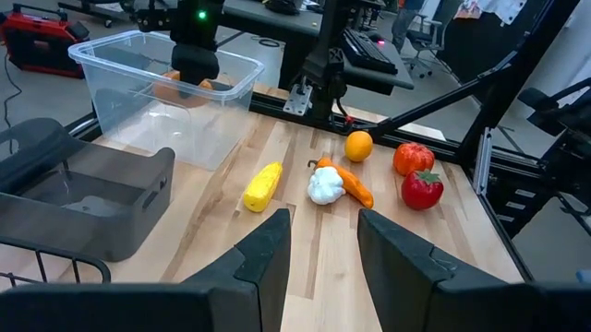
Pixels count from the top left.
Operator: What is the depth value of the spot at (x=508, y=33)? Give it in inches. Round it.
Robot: 155 in
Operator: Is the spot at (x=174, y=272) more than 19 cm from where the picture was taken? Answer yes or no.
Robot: yes
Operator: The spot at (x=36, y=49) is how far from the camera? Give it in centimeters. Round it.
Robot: 232 cm
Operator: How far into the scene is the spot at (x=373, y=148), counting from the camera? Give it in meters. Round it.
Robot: 0.69 m
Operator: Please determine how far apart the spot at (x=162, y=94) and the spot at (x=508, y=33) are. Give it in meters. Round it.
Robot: 4.92 m
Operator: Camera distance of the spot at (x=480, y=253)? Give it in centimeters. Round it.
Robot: 48 cm
